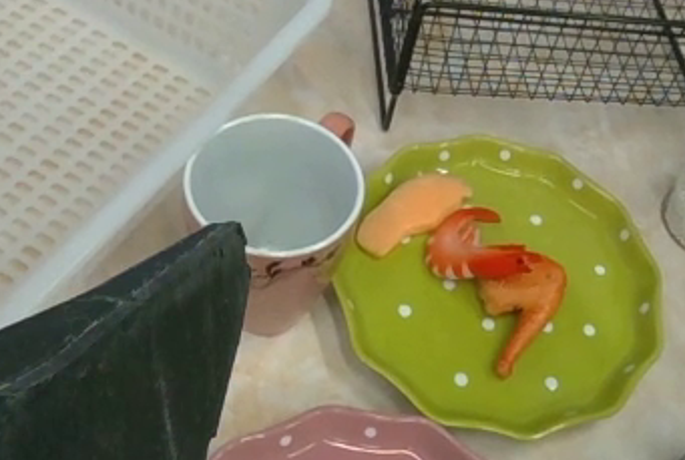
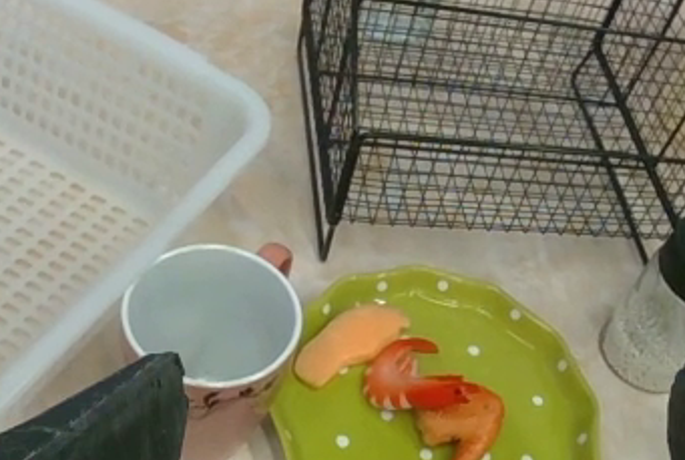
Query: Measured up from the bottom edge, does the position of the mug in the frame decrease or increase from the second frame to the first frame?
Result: increase
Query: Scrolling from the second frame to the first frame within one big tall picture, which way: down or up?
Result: down
